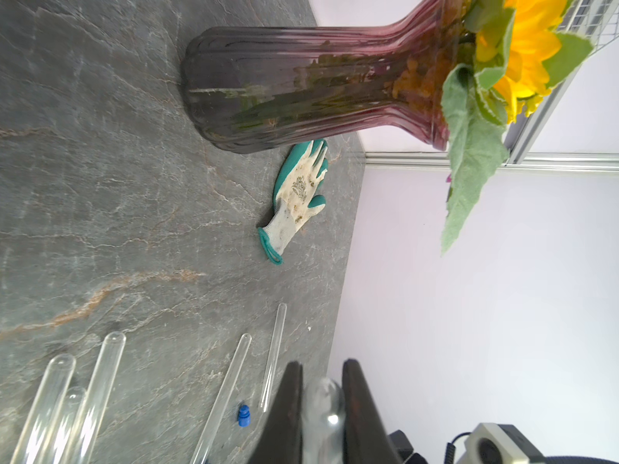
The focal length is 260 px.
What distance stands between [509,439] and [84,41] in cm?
38.7

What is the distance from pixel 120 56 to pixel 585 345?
89.5cm

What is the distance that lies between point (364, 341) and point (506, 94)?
688 mm

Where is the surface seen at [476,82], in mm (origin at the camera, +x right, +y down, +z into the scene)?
(77, -65, 118)

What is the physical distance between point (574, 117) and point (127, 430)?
83.4cm

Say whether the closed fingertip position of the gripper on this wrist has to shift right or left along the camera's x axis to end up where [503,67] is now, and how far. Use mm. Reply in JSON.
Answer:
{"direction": "right", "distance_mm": 76}

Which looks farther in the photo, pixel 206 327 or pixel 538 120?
pixel 538 120

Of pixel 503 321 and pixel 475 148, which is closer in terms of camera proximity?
pixel 475 148

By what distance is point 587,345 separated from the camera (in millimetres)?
556

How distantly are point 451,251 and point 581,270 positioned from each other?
10.58 inches

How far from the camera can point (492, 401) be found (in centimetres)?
59.5

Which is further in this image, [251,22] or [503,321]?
[503,321]

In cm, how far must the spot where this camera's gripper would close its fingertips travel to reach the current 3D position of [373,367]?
69.0

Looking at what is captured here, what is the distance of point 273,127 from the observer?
0.222m

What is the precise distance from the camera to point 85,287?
0.598 feet

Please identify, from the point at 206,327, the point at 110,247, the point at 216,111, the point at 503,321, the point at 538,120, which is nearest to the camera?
the point at 110,247

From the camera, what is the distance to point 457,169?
134 mm

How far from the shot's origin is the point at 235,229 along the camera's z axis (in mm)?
309

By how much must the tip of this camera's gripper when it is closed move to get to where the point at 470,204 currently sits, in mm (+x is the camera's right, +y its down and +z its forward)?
(97, -65, 62)

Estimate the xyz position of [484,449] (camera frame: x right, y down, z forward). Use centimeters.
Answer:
(13.7, 15.9, 20.2)

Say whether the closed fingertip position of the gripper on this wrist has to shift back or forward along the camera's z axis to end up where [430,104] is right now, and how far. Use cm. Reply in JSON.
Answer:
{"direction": "forward", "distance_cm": 5.8}

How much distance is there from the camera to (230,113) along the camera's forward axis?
0.738 feet

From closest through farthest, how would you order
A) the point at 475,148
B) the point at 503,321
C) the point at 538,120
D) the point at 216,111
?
the point at 475,148, the point at 216,111, the point at 538,120, the point at 503,321

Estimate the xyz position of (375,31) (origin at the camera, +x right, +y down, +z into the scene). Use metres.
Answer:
(0.044, -0.126, 0.173)

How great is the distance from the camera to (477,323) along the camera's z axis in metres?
0.637

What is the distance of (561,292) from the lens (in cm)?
59.0

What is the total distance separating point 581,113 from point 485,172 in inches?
22.82
